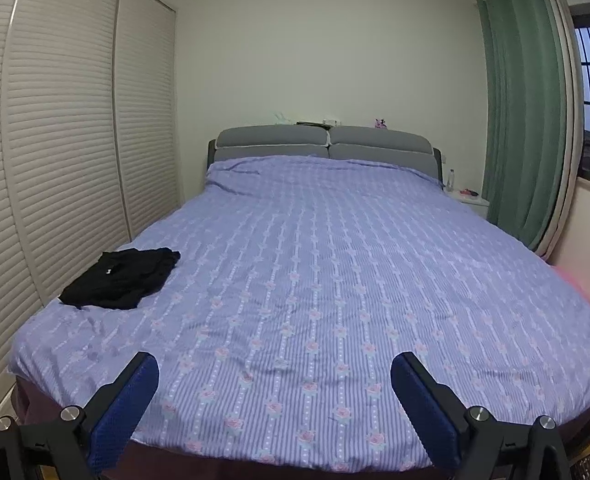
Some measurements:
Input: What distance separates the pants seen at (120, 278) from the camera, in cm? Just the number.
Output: 61.5
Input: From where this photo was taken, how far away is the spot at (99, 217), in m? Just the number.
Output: 1.405
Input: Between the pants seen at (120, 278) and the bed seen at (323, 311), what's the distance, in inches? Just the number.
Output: 20.2
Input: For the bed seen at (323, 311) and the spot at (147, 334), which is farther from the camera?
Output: bed seen at (323, 311)
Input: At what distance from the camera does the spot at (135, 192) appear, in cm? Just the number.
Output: 178.3
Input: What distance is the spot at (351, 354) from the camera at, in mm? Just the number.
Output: 441
